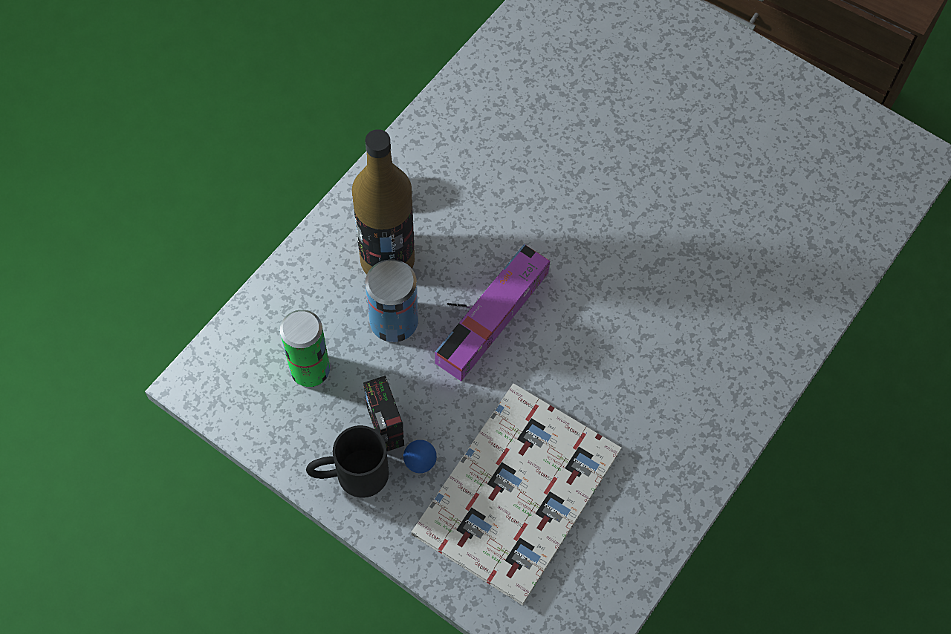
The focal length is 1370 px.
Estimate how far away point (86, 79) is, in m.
2.776
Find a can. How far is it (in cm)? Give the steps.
Location: (305, 347)
Edges: (285, 352), (325, 344)
Size in pixels = √((325 − 285)² + (352 − 344)²) = 41 px
Actual size ≈ 5.1 cm
Distance from the camera = focal length × actual size / size in pixels = 1370 × 5.1 / 41 = 170.4 cm
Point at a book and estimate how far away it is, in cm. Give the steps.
Location: (516, 493)
Edges: (466, 569), (565, 414)
Size in pixels = √((565 − 466)² + (569 − 414)²) = 184 px
Actual size ≈ 24.3 cm
Distance from the camera = focal length × actual size / size in pixels = 1370 × 24.3 / 184 = 180.9 cm
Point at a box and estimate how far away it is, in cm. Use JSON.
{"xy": [384, 412], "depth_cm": 171.9}
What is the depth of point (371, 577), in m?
2.344
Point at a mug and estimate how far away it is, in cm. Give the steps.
Location: (356, 459)
Edges: (341, 486), (369, 427)
Size in pixels = √((369 − 341)² + (486 − 427)²) = 65 px
Actual size ≈ 8.2 cm
Distance from the camera = focal length × actual size / size in pixels = 1370 × 8.2 / 65 = 172.8 cm
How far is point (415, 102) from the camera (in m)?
2.021
